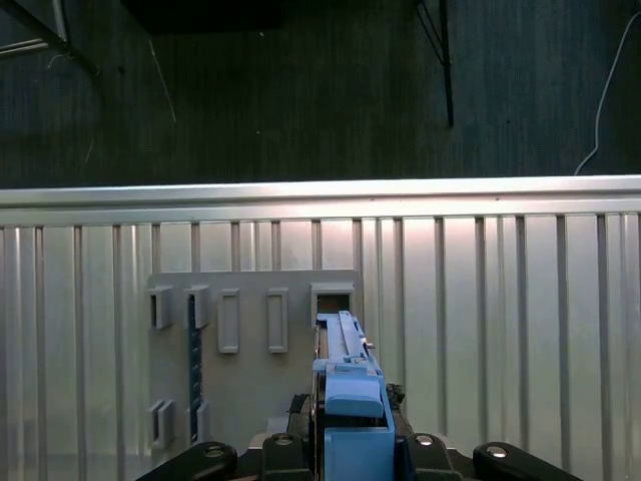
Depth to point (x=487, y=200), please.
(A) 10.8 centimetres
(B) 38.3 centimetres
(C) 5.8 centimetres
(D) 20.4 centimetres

B

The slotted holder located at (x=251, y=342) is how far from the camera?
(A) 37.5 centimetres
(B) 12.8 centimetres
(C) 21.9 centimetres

A

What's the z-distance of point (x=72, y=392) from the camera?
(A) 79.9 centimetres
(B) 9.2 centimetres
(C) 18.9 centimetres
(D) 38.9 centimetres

D

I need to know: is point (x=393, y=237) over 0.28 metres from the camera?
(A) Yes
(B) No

A

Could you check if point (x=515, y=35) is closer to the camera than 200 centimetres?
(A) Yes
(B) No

A

